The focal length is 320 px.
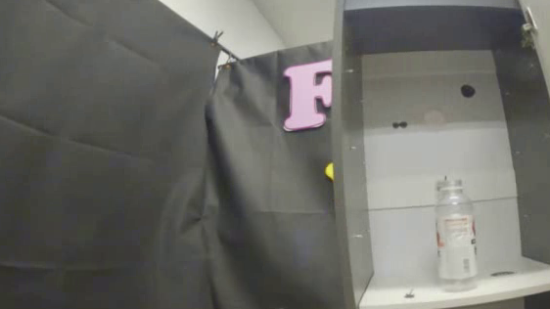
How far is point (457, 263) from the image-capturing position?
39.4 cm

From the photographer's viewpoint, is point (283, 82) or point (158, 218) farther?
point (283, 82)

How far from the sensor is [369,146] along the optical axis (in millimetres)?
740

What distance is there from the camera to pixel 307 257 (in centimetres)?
101.9

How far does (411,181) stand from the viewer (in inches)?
26.68

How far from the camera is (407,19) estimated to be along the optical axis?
56.9 centimetres

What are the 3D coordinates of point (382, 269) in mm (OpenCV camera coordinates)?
(233, 309, 657)

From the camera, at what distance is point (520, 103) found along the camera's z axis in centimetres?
50.9

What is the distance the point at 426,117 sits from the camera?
2.304 ft

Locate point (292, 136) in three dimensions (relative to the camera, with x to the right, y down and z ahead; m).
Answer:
(0.068, -0.081, 1.260)

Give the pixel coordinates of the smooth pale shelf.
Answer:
(465, 287)

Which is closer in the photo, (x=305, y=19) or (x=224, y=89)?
(x=224, y=89)

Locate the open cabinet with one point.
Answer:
(351, 198)

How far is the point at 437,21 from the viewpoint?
0.552 metres

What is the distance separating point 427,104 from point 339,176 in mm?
428

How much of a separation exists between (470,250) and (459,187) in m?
0.120

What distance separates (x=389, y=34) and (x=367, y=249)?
559mm

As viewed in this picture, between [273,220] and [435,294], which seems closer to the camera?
[435,294]

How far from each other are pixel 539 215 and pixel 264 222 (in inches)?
35.15
